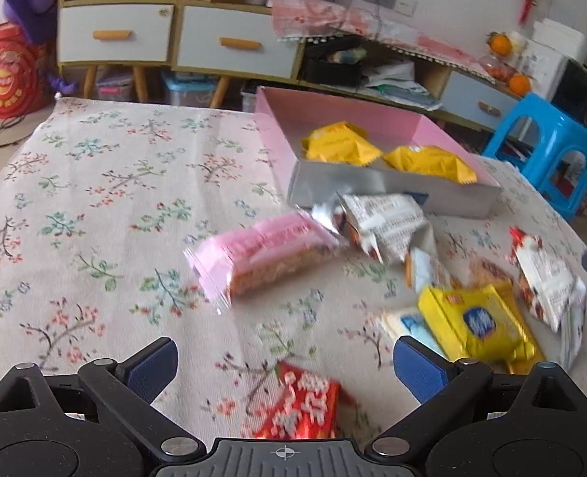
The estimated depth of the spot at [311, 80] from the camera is 108 cm.
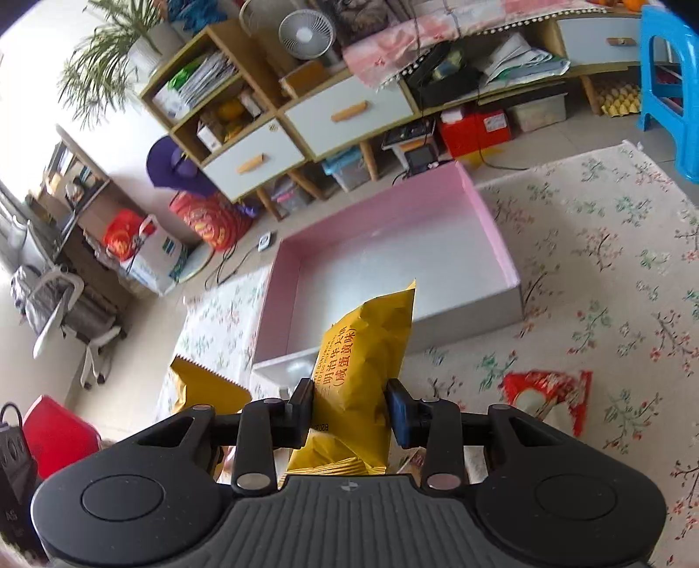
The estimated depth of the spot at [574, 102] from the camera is 81 cm.
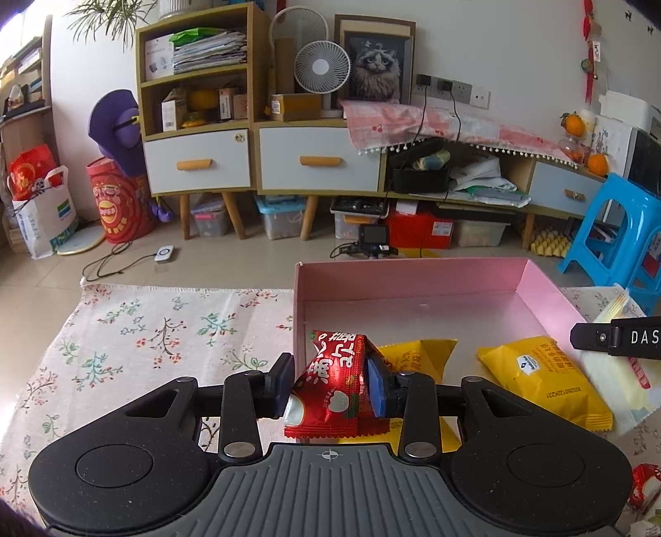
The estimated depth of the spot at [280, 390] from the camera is 10 cm.
